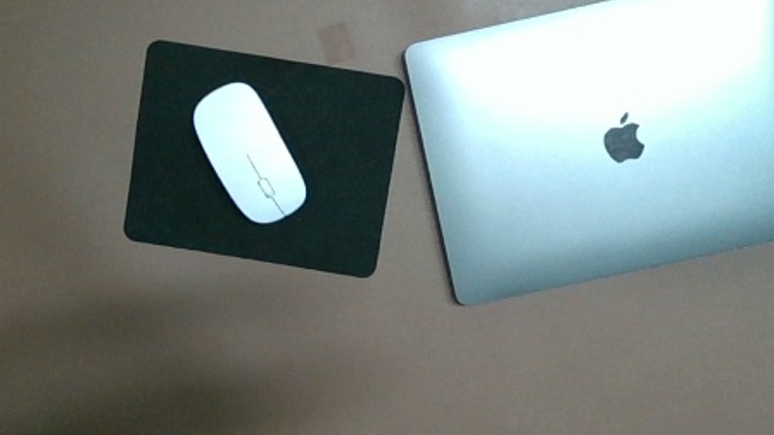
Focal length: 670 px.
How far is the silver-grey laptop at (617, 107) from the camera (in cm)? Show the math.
Actual size ≈ 20.6 cm
Edge pixels: (595, 6), (651, 264)
Size in pixels = √((651 − 595)² + (264 − 6)²) = 264 px
Distance from the camera = focal length × actual size ÷ size in pixels = 670 × 20.6 ÷ 264 = 52.3 cm
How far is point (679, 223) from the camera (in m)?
0.524
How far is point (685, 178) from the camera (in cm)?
52.1
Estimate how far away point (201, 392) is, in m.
0.554
